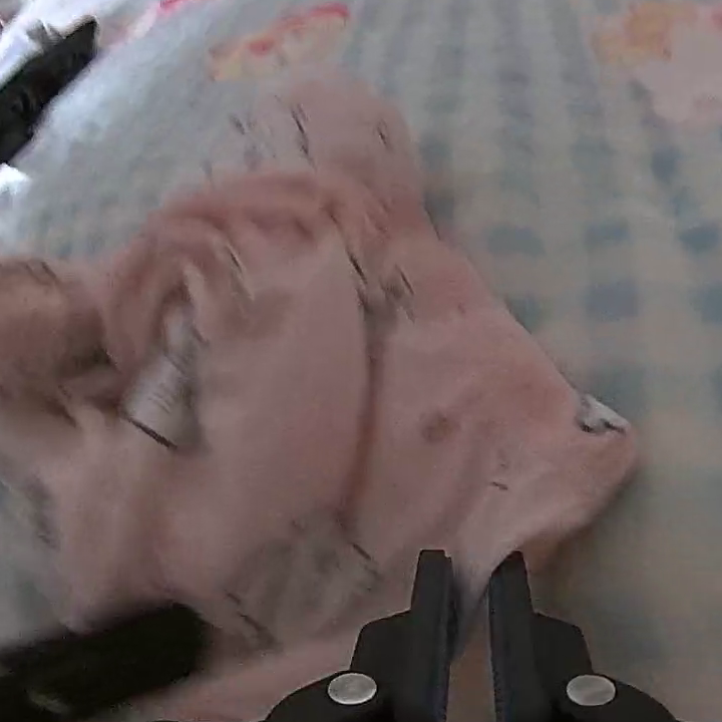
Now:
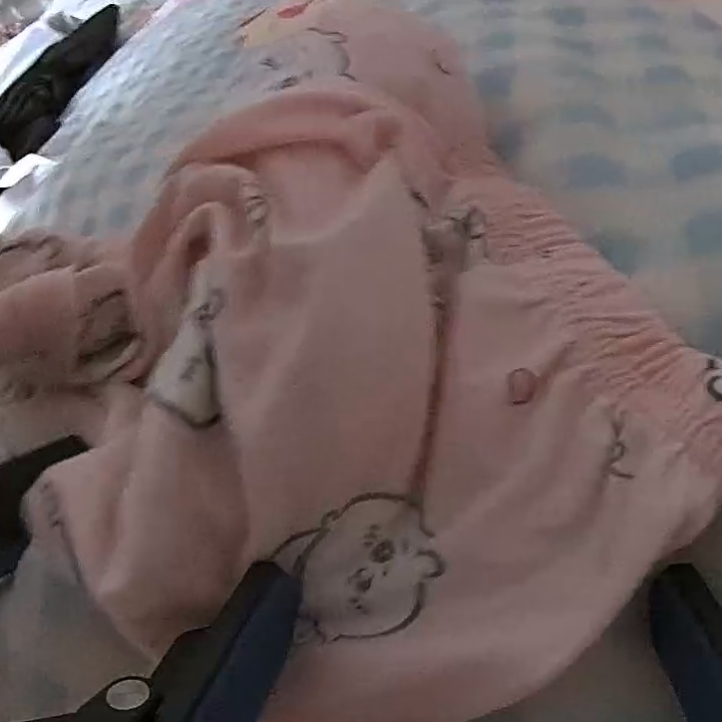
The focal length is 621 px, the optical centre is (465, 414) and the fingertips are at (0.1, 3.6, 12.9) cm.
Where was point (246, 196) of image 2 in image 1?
[218, 258]
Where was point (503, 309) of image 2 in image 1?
[424, 360]
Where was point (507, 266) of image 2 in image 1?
[430, 324]
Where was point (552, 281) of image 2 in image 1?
[465, 336]
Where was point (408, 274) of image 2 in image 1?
[348, 331]
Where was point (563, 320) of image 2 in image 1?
[472, 370]
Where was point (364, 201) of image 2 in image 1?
[315, 268]
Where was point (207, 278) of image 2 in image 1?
[182, 326]
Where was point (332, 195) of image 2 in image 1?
[289, 261]
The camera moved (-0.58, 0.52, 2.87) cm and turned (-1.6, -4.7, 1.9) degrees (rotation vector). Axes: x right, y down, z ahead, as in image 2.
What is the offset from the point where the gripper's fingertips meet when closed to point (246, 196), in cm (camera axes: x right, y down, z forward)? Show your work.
Same point in image 1: (218, 258)
Lens distortion: too large to triangulate
Depth ≈ 12.2 cm
Right of the camera ≈ -4.7 cm
Down from the camera ≈ -4.7 cm
Offset = (right, down, depth) − fingertips = (-4.7, -4.7, 12.2) − (0.1, 3.6, 12.9) = (-4.8, -8.3, -0.7) cm
Would closing now pinch that exact spot? no
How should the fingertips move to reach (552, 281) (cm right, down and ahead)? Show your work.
Same point in image 1: (465, 336)
Lens distortion: too large to triangulate
Depth ≈ 11.7 cm
Right of the camera = (x − centre x) × depth / focal length = (552 − 465) × 11.7 / 621 = 1.6 cm
Down from the camera = (y − centre y) × depth / focal length = (281 − 414) × 11.7 / 621 = -2.5 cm
Offset = (right, down, depth) − fingertips = (1.6, -2.5, 11.7) − (0.1, 3.6, 12.9) = (1.5, -6.1, -1.2) cm
Would closing now pinch that exact spot? no
